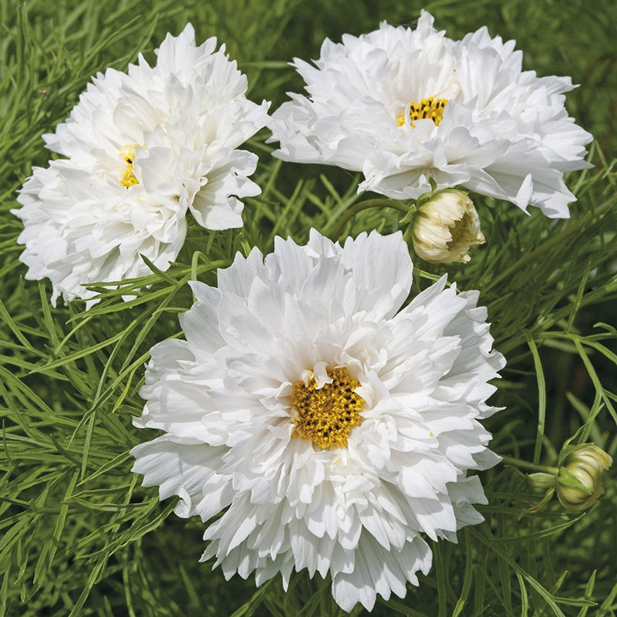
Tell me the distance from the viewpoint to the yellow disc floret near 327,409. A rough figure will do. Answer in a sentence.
The depth at the yellow disc floret near 327,409 is 9 inches.
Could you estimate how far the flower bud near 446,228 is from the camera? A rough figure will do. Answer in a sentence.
The camera sees the flower bud near 446,228 at a depth of 9 inches.
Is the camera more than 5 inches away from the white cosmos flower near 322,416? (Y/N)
Y.
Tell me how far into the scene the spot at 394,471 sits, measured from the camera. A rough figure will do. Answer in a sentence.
The camera's distance to the spot at 394,471 comes out to 9 inches.
